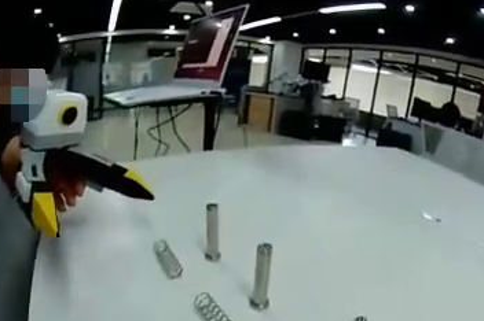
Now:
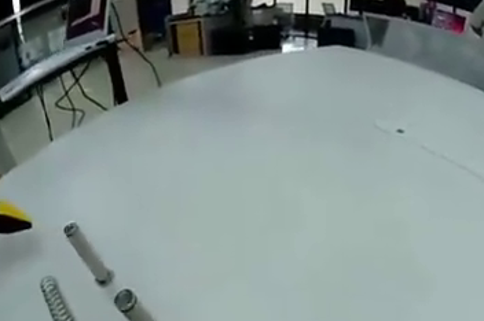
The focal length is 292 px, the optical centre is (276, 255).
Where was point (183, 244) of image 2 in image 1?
[278, 251]
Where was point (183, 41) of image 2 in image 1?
[254, 114]
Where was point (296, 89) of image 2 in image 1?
[361, 177]
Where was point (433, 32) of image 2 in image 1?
[482, 145]
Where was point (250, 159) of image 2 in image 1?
[327, 215]
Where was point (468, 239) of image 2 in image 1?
[478, 291]
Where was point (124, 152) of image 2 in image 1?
[224, 185]
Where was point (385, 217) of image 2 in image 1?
[420, 268]
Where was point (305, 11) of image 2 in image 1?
[370, 110]
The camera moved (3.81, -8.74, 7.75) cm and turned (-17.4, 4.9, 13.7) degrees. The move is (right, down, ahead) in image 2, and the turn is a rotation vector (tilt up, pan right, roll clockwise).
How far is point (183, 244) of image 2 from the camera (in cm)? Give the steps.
Match in image 1: (278, 251)
Lens distortion: small
Corrected for the turn = (278, 251) rotated by (17.4, -4.9, -13.7) degrees = (240, 162)
Disparity in y = 162 − 244 = -82 px
Pixels from centre = 162 − 255 = -93 px
Depth = (focal length × move down − pixels from centre × move ahead) / disparity = (292 × (-8.74) − (-93) × 7.75) / (-82) = (-2552.08 − (-720.75)) / (-82) = -1831.33 / (-82) = 22.3 cm
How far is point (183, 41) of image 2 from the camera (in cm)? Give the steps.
Match in image 1: (254, 114)
Lens distortion: too large to triangulate
Depth by eye ≈ 371.5 cm
